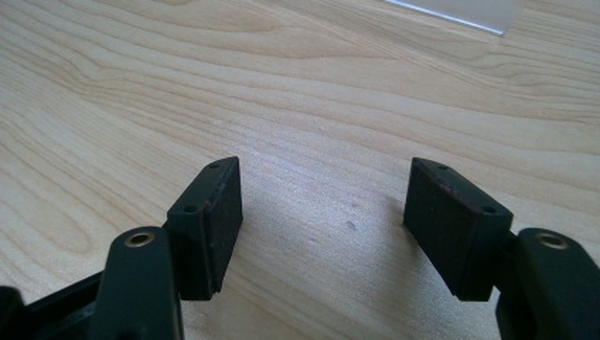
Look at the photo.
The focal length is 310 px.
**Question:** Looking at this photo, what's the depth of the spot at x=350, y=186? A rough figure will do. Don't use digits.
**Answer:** Four inches.

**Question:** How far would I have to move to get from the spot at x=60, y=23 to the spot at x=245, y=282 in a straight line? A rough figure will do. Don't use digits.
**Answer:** Seven inches.

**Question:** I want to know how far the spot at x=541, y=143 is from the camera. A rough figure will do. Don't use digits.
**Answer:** Five inches.

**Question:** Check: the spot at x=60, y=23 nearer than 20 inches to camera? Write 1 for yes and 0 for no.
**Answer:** 1

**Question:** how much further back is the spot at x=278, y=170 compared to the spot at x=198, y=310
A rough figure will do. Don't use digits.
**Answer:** One inch.

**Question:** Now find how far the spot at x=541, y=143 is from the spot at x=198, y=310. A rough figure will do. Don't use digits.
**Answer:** Six inches.

